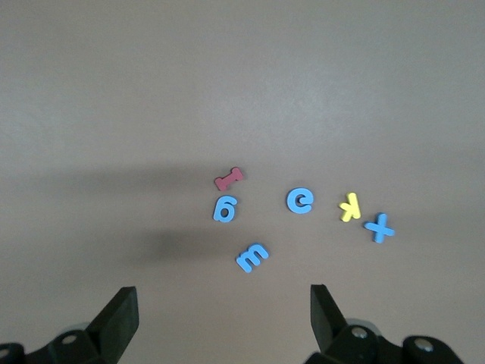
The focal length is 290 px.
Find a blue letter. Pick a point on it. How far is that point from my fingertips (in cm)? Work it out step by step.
Where the fingertips would meet: pixel (224, 290), depth ≈ 16.4 cm
Blue letter: pixel (298, 200), depth ≈ 35.5 cm
Forward = object depth - fingertip depth = 35.5 - 16.4 = 19.1 cm
Right of the fingertips ≈ 7.7 cm
Down from the fingertips ≈ -3.9 cm
Straight-line distance = √(forward² + right² + down²) = √(19.1² + 7.7² + (-3.9)²) = 21.0 cm
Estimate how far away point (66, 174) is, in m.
0.349
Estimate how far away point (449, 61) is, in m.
0.338
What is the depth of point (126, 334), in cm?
13.4
